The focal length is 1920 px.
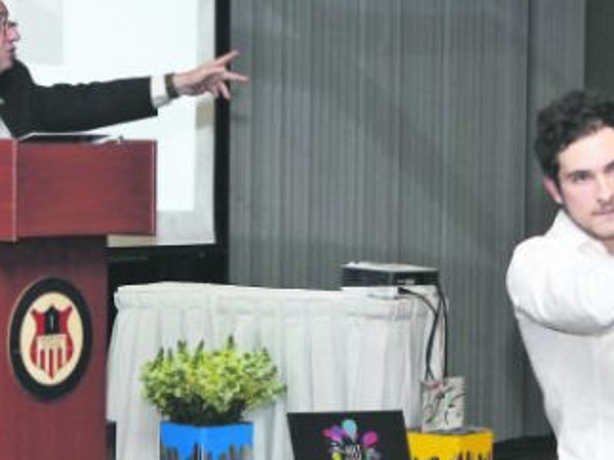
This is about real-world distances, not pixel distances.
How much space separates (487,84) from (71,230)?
617 centimetres

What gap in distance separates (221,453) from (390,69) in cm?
347

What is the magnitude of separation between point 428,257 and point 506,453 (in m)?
1.12

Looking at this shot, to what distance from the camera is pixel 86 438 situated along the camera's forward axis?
13.3 ft

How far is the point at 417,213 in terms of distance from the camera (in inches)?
373

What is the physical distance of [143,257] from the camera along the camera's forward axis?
7.18 meters

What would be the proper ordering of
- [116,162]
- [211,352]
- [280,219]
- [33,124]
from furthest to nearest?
[280,219] → [211,352] → [33,124] → [116,162]

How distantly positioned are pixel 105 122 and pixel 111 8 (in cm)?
158

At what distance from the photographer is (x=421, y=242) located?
9.51m

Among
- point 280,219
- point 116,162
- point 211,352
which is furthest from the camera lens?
point 280,219

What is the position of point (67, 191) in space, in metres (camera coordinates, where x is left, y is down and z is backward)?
(0.48, -0.08, -3.89)

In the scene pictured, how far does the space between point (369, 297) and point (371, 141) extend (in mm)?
3110

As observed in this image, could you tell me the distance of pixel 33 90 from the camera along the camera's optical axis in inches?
195

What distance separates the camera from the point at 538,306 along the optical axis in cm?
267

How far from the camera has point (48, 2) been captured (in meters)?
6.38

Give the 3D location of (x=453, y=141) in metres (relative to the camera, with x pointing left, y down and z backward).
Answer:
(-0.74, -0.45, -9.67)

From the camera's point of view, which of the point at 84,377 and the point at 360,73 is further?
the point at 360,73

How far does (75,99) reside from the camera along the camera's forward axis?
5021mm

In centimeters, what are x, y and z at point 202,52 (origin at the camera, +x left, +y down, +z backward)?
(37, -64, -693)

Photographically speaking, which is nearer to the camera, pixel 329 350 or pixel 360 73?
pixel 329 350

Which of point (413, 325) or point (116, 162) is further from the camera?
point (413, 325)

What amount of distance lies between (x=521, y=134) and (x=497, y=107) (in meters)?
0.26

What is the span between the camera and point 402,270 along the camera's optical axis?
6.36m
